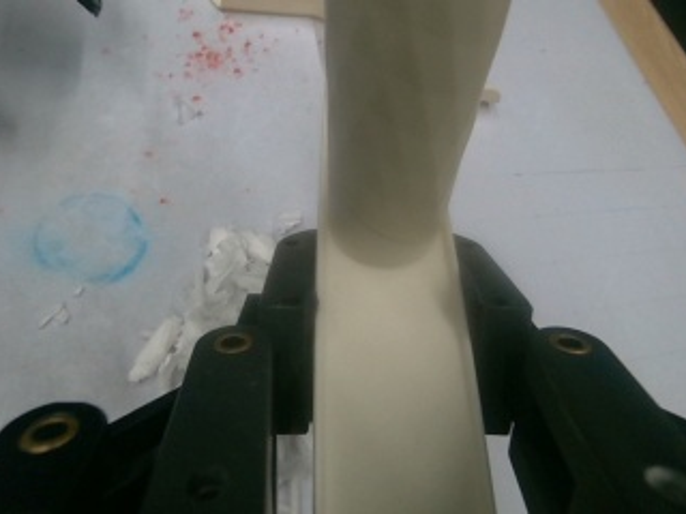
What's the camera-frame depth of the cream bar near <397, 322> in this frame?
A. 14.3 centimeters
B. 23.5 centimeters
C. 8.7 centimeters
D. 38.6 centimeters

C

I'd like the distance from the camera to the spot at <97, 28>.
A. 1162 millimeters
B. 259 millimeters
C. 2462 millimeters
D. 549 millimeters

B

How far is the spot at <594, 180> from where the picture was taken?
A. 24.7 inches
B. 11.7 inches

B

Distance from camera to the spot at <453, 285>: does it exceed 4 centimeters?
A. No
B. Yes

B

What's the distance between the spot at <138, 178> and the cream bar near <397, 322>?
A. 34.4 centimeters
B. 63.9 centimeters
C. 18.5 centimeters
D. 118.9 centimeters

C

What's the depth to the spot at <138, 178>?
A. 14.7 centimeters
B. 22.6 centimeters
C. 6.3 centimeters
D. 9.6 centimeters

B

